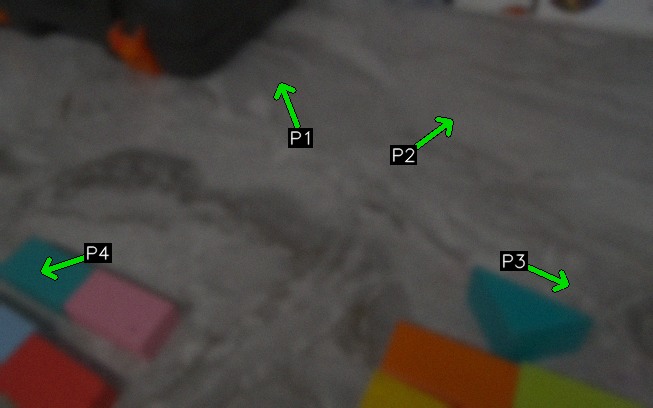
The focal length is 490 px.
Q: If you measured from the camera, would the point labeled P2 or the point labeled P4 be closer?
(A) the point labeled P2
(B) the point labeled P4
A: B
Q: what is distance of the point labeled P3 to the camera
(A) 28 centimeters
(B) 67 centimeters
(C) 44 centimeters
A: A
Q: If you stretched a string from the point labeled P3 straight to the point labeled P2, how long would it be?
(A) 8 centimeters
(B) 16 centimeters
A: B
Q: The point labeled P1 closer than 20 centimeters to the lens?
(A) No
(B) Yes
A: A
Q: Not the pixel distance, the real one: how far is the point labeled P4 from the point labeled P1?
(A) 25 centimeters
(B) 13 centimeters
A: A
